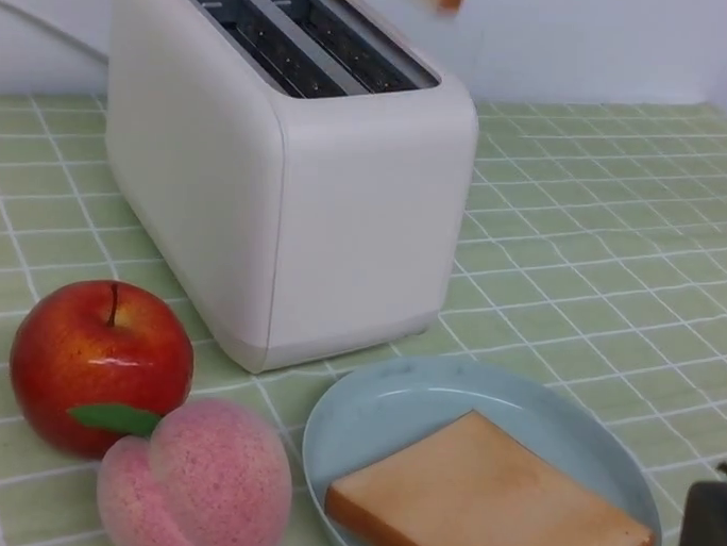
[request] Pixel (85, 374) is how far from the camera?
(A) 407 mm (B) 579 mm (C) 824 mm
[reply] A
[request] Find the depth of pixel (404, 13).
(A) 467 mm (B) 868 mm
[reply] B
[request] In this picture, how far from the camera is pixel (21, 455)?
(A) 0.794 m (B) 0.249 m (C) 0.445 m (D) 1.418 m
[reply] C
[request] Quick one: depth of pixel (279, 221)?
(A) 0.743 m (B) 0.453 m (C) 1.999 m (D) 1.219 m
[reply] B
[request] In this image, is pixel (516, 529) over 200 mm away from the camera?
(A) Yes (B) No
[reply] A
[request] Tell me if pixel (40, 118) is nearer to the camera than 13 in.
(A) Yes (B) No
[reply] B
